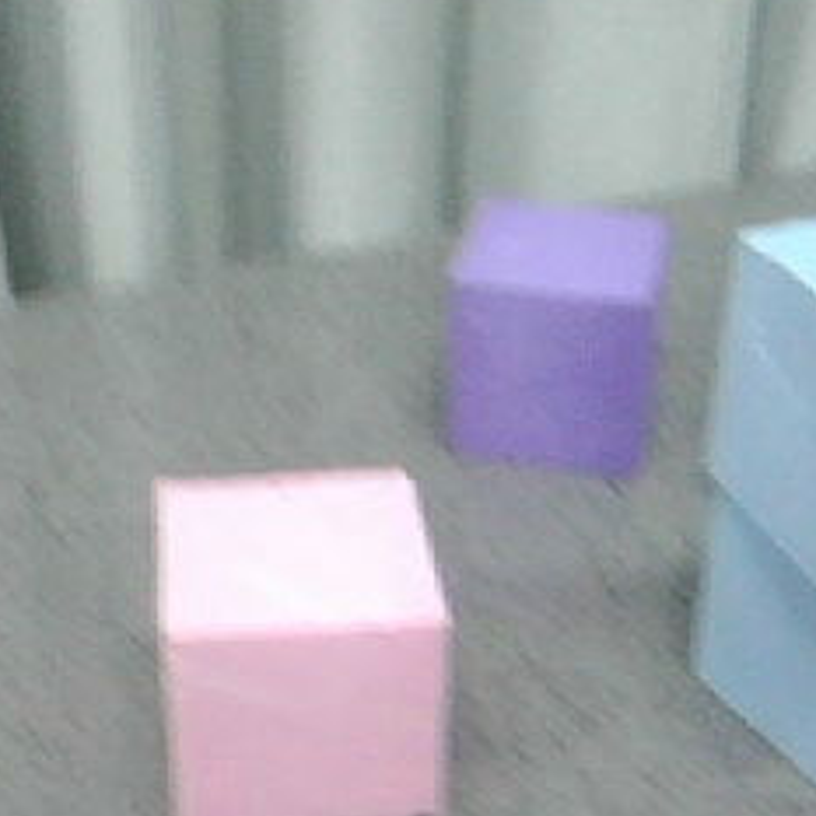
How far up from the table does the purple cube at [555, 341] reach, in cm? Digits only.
6.1

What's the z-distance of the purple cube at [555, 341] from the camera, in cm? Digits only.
51.0

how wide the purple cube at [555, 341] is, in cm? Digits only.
6.2

